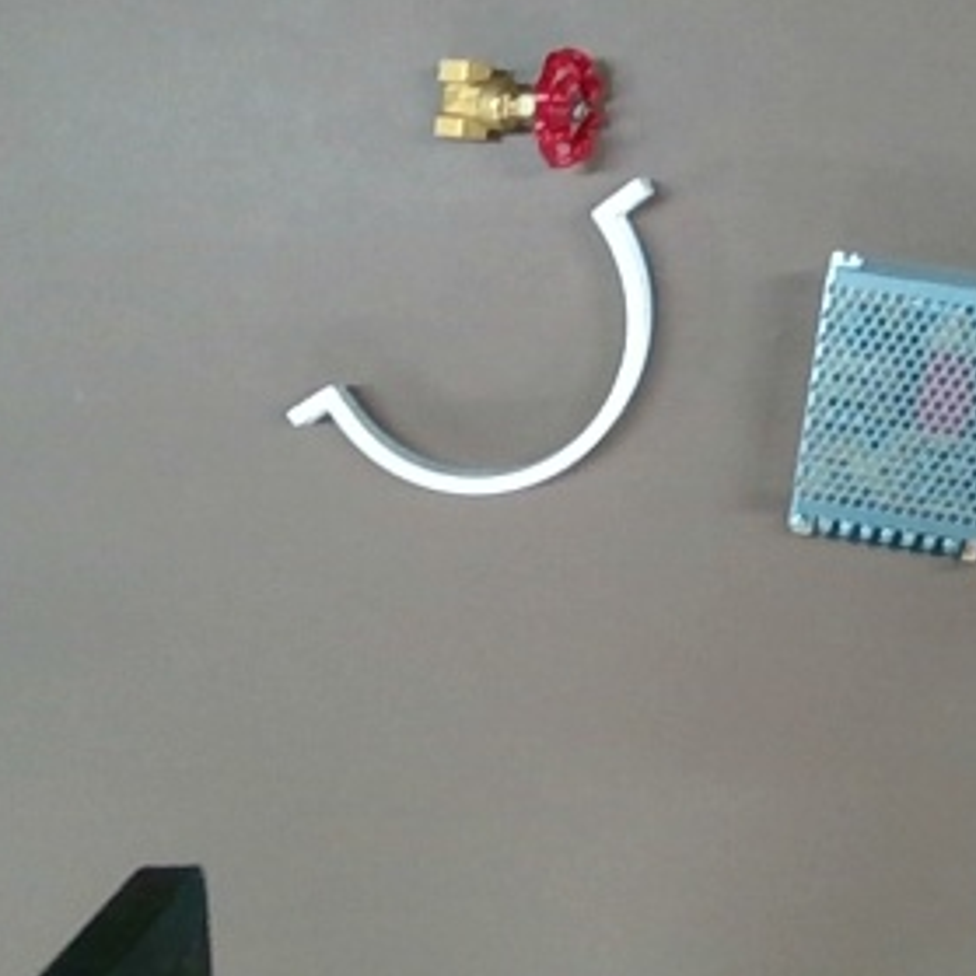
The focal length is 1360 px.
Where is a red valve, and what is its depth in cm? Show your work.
Location: (568, 96)
Edges: (570, 50), (570, 166)
Size in pixels = 166 - 50 = 116 px
True size ≈ 4.9 cm
Depth = focal length * true size / size in pixels = 1360 * 4.9 / 116 = 57.4 cm
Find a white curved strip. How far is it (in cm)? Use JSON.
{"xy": [337, 404], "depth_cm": 63.0}
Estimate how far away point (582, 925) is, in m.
0.682
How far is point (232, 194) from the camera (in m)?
0.639
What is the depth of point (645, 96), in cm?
61.4
